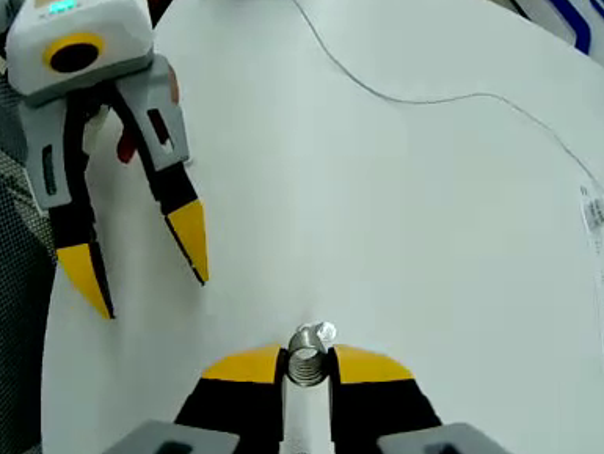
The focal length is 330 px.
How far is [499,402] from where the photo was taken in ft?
0.742

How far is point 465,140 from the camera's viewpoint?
324mm

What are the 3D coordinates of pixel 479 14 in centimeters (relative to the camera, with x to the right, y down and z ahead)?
(33.7, -39.0, 46.5)

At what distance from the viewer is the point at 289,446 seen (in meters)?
0.197

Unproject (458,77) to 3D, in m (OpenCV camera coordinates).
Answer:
(0.206, -0.190, 0.366)

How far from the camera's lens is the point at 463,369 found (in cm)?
23.4

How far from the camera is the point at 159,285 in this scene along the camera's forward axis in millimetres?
224

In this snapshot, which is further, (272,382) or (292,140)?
(292,140)

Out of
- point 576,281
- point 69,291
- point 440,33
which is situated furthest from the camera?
point 440,33

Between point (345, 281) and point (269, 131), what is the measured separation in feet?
0.479

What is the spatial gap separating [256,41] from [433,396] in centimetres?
39.0

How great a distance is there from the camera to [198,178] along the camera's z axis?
0.259 metres

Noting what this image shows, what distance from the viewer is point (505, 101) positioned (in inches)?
14.49

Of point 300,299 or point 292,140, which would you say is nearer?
point 300,299

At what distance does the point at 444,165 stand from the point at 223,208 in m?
0.215

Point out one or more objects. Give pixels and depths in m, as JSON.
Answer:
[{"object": "spring", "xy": [303, 354], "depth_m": 0.120}]

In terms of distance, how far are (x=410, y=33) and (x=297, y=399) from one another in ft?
1.479

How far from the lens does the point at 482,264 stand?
10.71 inches
